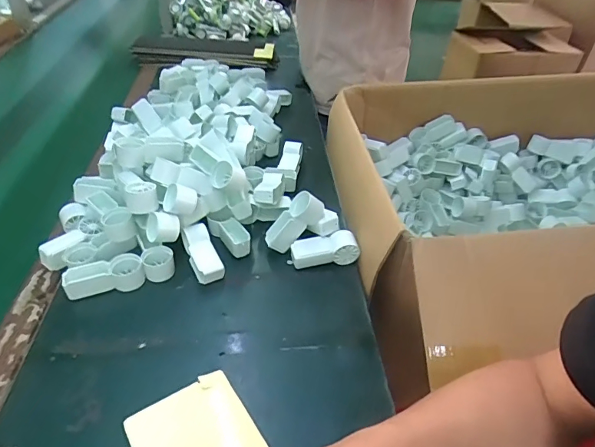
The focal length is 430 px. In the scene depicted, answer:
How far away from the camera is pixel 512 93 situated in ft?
2.68

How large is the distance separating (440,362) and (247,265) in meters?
0.27

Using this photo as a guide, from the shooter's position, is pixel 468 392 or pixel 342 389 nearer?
pixel 468 392

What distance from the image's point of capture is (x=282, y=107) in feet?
3.35

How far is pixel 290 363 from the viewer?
48.9 cm

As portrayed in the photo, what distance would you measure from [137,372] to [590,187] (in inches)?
35.54

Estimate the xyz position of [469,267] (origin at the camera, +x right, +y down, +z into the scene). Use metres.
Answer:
(0.193, 0.050, 0.487)

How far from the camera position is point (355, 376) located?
0.48m

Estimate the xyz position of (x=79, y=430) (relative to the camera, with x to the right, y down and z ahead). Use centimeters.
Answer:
(-21.1, 20.0, 42.0)

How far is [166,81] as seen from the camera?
3.158 ft

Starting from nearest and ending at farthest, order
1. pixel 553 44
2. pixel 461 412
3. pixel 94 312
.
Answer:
pixel 461 412 → pixel 94 312 → pixel 553 44

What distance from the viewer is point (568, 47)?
2302 millimetres

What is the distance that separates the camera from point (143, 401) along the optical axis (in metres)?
0.44

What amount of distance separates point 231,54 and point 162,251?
0.80m

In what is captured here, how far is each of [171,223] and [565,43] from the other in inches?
95.42

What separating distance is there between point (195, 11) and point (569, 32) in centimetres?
184.6

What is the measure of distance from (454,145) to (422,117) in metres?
0.09

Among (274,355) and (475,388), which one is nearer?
(475,388)

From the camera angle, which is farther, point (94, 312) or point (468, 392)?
point (94, 312)

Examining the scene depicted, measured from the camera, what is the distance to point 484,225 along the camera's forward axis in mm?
839

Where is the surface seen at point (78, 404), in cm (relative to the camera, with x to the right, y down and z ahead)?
(-22.2, 18.3, 44.0)

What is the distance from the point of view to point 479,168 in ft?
3.04

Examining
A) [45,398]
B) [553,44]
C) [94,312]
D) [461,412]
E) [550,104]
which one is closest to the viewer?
[461,412]
